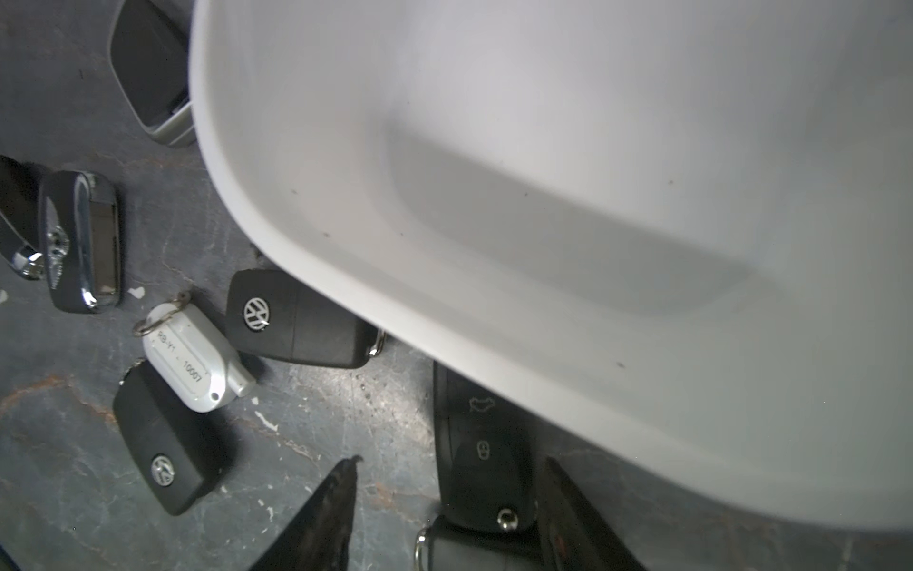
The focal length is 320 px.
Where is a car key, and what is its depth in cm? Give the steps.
Position in the image: (283, 324)
Edges: (227, 304), (384, 337)
Span in the image = sqrt((384 - 227)**2 + (337 - 304)**2) = 160 px
True span ~ 6.5 cm
Distance from the camera = focal length * true span / span in the image = 320 * 6.5 / 160 = 13.0 cm
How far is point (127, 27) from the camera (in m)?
0.149
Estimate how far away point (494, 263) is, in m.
0.114
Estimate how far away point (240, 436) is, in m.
0.150
